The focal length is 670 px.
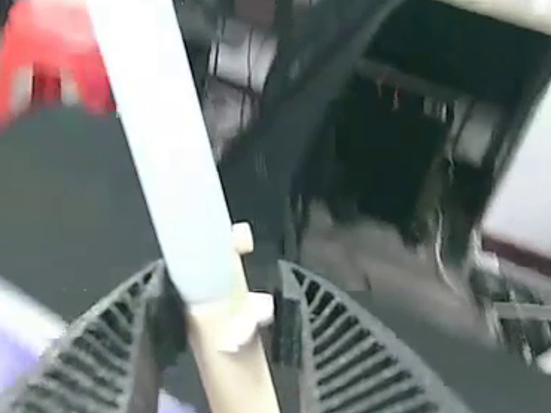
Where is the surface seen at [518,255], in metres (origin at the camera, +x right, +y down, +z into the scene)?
(0.684, 0.137, 1.919)

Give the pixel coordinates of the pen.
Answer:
[158,158]

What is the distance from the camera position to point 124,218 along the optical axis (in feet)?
1.56

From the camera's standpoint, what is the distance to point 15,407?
0.09m

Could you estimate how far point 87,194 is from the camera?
485mm

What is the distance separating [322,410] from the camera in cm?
9.6

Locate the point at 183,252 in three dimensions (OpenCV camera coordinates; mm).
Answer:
(-17, 8, 124)

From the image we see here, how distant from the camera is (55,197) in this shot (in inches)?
18.70

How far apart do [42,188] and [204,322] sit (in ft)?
1.26

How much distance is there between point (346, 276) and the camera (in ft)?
5.94

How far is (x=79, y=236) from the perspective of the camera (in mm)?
452

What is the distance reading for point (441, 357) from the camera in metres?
0.44
